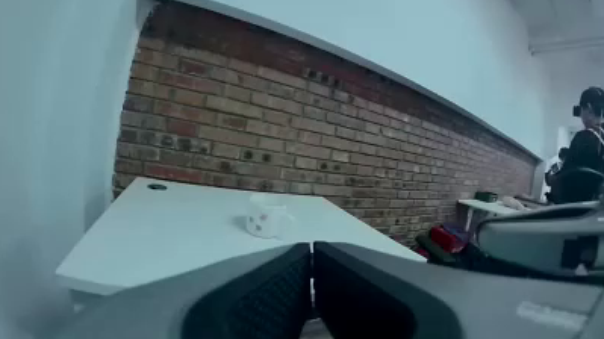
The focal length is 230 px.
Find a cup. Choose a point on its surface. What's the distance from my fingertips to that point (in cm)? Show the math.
Where the fingertips would meet: at (317, 242), depth ≈ 11.0 cm
Cup: at (270, 220), depth ≈ 53.9 cm
Ahead = object depth - fingertip depth = 53.9 - 11.0 = 42.9 cm
Right of the fingertips ≈ -8.6 cm
Down from the fingertips ≈ 15.0 cm
Total distance = √(ahead² + right² + down²) = √(42.9² + (-8.6)² + 15.0²) = 46.3 cm
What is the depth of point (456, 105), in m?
1.343
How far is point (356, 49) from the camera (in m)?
0.941
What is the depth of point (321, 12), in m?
0.857
